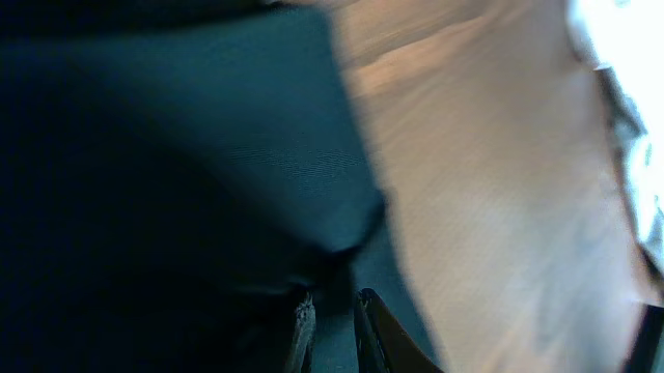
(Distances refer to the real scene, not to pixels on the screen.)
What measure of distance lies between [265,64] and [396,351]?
0.102 metres

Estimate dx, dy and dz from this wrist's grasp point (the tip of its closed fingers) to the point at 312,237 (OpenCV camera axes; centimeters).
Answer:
(-0.8, -1.4, 3.7)

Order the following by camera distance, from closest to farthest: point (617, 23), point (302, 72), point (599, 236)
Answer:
point (302, 72) → point (617, 23) → point (599, 236)

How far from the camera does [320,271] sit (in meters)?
0.134

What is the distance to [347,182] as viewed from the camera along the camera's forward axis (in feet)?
0.467

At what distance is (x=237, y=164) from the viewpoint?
0.114 meters

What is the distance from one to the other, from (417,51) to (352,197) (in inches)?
3.40

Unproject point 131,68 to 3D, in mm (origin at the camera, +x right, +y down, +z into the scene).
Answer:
(-58, -34, 95)

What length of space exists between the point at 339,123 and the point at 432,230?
78mm

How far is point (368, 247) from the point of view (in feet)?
0.490

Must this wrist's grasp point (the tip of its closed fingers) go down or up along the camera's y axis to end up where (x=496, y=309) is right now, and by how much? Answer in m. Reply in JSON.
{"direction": "down", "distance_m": 0.044}

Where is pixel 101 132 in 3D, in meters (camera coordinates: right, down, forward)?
(-0.064, -0.015, 0.091)

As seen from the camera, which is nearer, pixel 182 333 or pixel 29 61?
pixel 29 61

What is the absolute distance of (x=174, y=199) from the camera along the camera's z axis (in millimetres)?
102

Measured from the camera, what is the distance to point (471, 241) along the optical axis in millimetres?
198

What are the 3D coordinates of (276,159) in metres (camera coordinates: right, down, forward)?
(-0.021, -0.010, 0.123)

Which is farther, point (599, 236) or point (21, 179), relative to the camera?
point (599, 236)

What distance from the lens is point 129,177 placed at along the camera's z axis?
9.5cm

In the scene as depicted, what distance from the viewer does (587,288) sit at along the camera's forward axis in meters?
0.302

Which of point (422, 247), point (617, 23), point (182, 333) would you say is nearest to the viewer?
point (182, 333)

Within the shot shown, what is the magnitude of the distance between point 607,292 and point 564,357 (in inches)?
4.16

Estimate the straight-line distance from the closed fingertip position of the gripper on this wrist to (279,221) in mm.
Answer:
40

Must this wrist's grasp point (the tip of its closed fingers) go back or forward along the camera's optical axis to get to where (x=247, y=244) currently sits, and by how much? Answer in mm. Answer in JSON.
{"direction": "forward", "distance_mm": 21}

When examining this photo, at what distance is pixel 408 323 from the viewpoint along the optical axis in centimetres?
16.4

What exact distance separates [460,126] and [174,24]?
0.151 m

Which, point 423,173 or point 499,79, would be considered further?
point 499,79

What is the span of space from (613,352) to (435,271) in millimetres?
308
